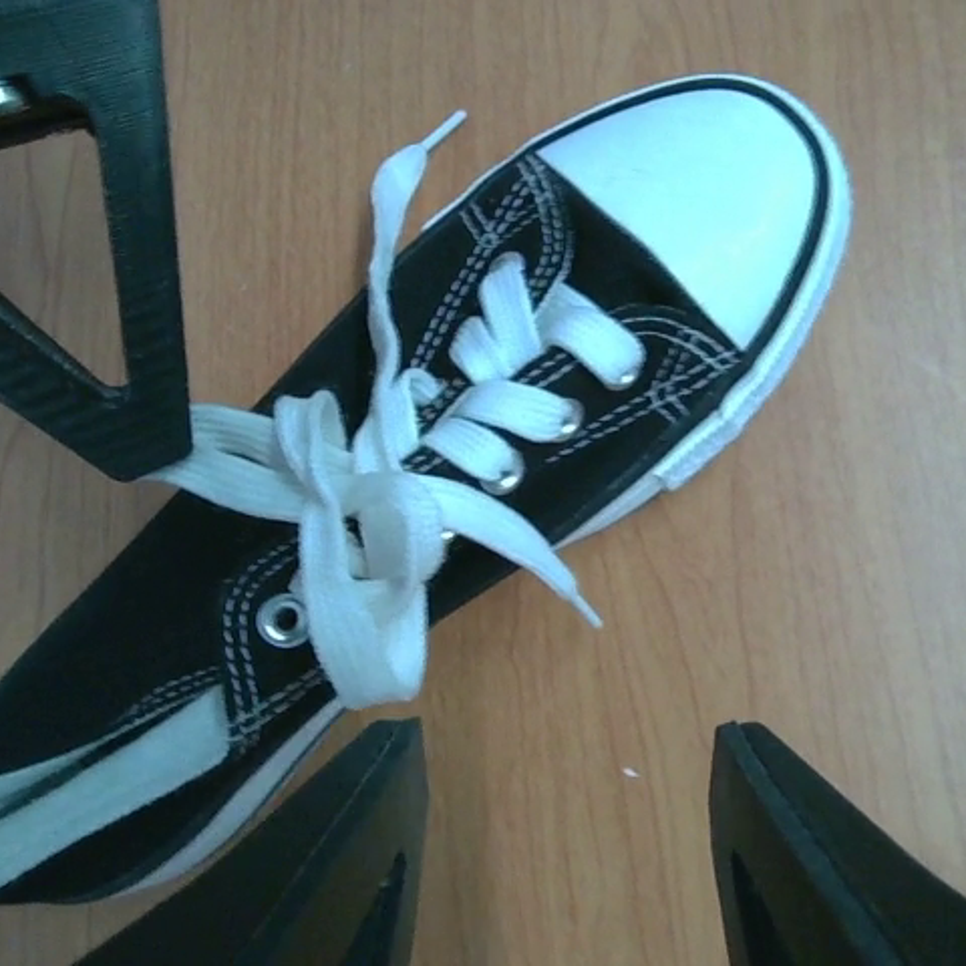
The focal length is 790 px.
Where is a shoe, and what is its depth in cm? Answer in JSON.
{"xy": [582, 331], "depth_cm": 15.8}
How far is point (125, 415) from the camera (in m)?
0.14
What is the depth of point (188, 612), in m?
0.18
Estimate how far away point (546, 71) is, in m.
0.23
